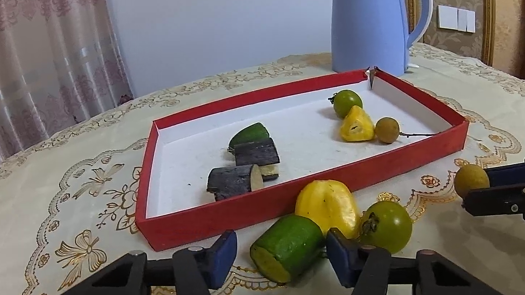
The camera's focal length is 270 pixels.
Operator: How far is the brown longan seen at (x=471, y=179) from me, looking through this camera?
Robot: 15.7cm
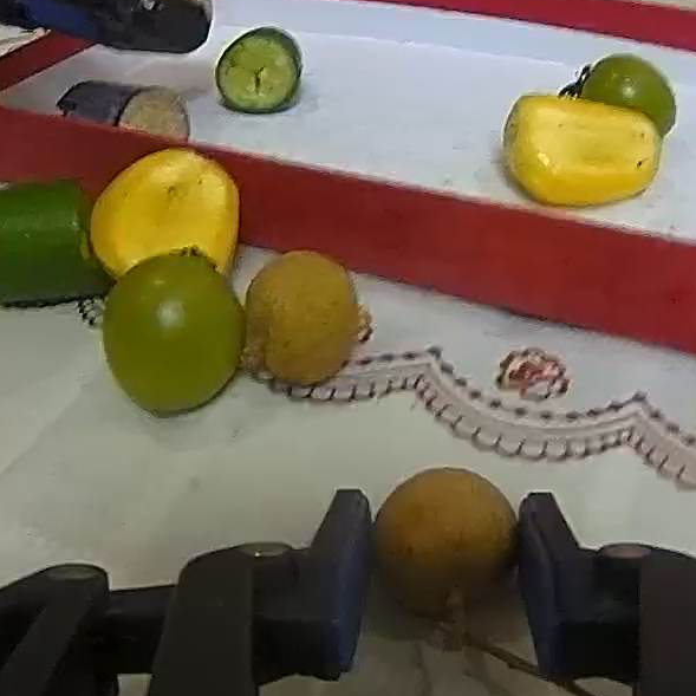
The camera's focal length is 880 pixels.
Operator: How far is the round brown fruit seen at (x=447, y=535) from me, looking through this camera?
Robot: 13.4cm
